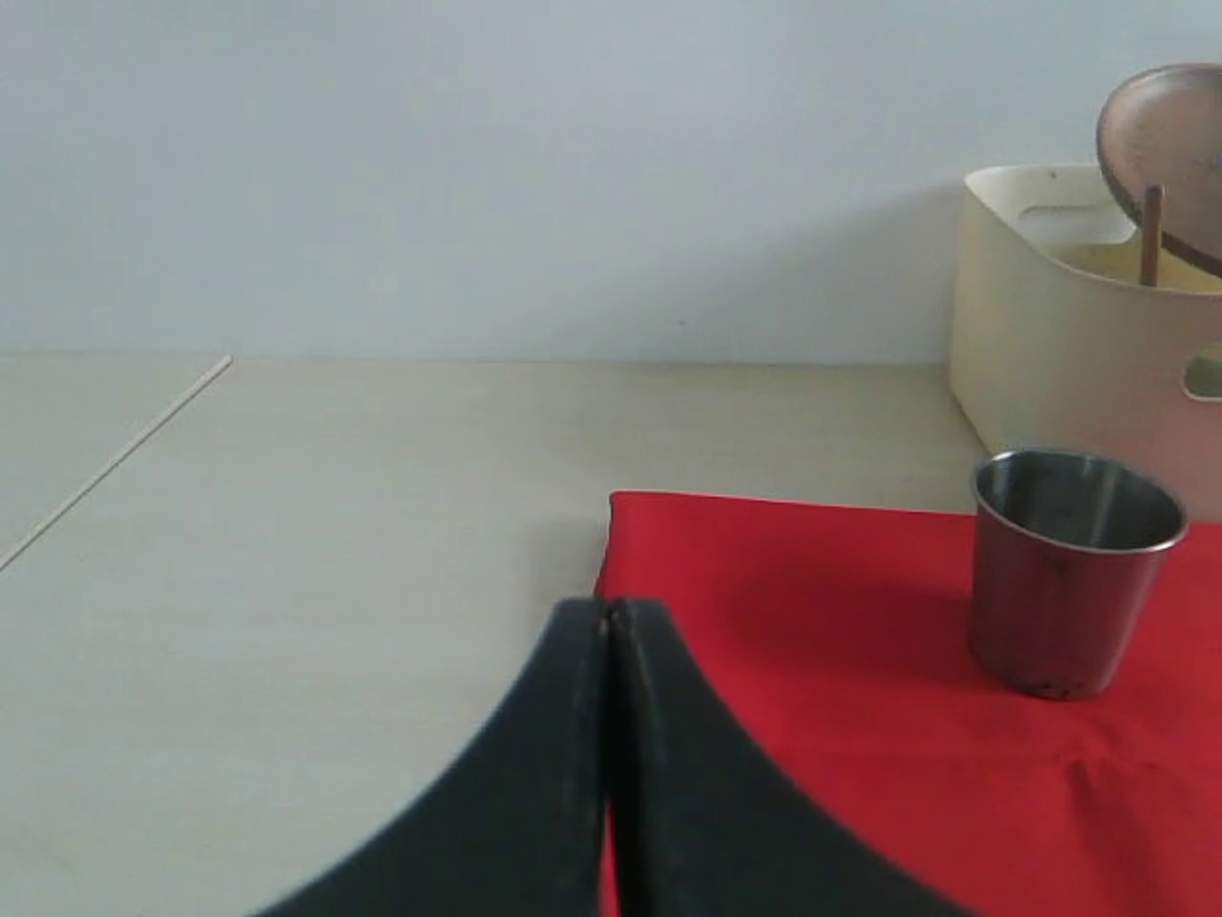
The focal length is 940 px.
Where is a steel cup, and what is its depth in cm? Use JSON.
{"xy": [1070, 572], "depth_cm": 33.6}
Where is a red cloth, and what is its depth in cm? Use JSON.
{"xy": [860, 667], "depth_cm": 38.0}
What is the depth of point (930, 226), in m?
0.606
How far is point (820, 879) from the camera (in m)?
0.062
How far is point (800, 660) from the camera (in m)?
0.385
